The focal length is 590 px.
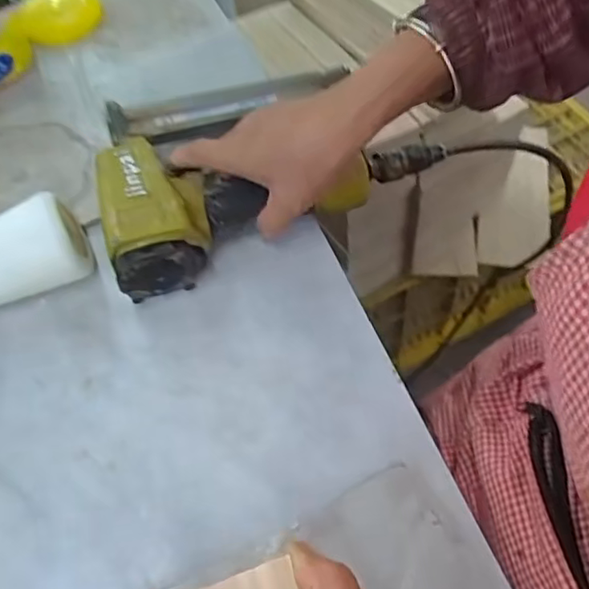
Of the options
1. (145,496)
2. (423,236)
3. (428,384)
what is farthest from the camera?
(428,384)

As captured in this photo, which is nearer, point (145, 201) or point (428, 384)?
point (145, 201)

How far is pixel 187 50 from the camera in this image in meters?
0.557

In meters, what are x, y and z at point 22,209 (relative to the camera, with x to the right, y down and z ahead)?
(-0.184, -0.058, 0.402)

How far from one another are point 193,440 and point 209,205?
0.525ft

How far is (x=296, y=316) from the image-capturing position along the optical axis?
409 mm

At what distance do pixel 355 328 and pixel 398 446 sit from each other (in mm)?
83

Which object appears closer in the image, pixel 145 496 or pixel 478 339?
pixel 145 496

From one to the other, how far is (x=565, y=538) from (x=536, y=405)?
0.075 metres

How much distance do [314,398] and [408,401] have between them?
60mm

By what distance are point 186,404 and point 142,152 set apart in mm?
182

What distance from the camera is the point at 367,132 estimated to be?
1.167 ft

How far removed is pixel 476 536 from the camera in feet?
1.088

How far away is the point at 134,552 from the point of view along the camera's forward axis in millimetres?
342

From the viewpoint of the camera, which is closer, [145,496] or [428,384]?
[145,496]

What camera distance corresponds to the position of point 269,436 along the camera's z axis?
37.1 centimetres

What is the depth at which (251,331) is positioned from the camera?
40.8cm

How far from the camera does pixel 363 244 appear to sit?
753mm

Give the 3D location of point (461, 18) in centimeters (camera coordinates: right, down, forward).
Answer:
(9.3, -15.4, 33.0)

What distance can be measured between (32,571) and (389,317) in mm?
688

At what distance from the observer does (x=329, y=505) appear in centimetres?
34.2

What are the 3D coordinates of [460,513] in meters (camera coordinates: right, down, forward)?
(0.094, 0.124, 0.336)

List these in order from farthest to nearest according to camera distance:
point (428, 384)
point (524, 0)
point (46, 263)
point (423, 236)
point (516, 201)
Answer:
point (428, 384) → point (516, 201) → point (423, 236) → point (46, 263) → point (524, 0)
